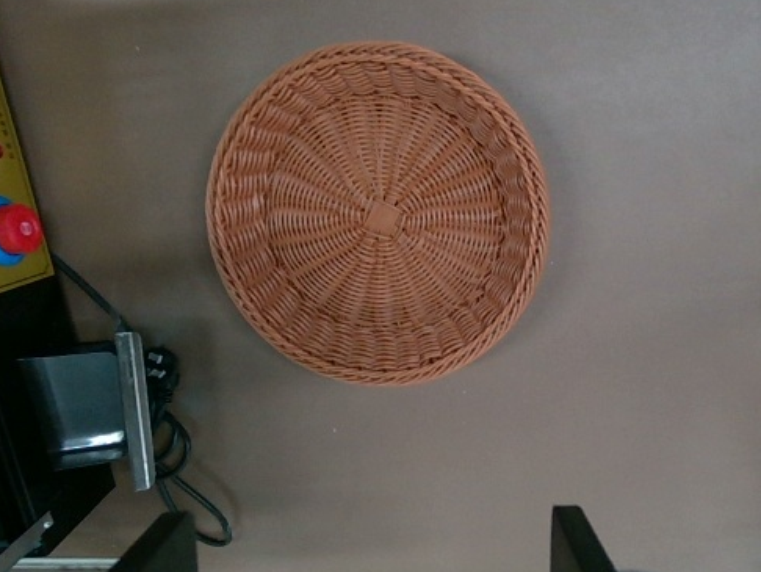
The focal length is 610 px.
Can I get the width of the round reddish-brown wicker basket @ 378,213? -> ~0.29 m
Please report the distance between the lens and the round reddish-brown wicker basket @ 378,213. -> ~0.55 m
